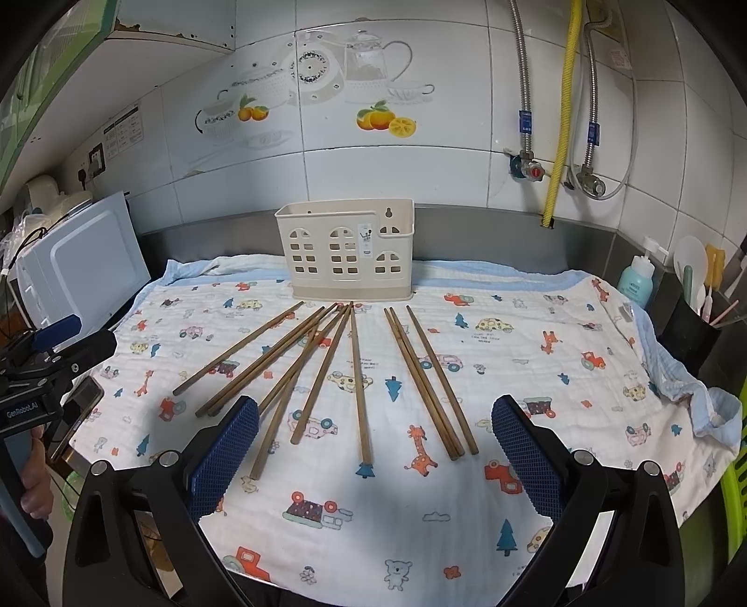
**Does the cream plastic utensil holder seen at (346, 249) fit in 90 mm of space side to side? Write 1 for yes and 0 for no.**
0

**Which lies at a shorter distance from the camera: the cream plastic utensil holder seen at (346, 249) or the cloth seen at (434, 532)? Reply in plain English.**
The cloth is closer.

